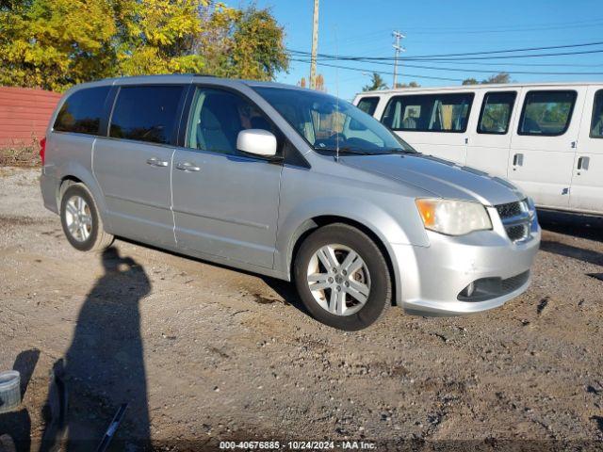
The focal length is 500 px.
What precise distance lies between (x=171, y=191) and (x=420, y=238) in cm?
223

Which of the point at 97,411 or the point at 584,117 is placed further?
the point at 584,117

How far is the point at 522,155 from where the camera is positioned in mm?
7113

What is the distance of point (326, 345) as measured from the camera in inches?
133

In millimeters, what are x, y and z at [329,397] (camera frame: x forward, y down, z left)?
(2752, 954, -154)

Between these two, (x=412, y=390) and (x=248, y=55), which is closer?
(x=412, y=390)

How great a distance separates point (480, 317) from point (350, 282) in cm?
123

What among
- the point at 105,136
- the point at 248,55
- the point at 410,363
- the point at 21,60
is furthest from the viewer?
the point at 248,55

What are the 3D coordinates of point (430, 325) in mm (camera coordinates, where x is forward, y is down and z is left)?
(3770, 756, -978)

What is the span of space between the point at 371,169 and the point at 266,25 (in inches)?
810

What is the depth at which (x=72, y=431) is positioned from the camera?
7.80 ft

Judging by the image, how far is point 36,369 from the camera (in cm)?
291

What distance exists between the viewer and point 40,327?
11.4ft

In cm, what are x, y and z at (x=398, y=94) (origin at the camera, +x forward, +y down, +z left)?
(823, -218, -160)

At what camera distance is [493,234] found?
3305mm

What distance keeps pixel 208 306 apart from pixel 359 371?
1.44 meters

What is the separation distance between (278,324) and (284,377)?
75 centimetres

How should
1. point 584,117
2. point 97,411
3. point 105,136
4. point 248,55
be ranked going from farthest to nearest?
point 248,55 → point 584,117 → point 105,136 → point 97,411

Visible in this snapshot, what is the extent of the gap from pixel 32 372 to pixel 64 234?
347 cm

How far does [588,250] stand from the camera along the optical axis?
6301mm

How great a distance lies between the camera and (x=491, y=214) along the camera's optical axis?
3.35 meters

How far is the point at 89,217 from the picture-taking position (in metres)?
5.22
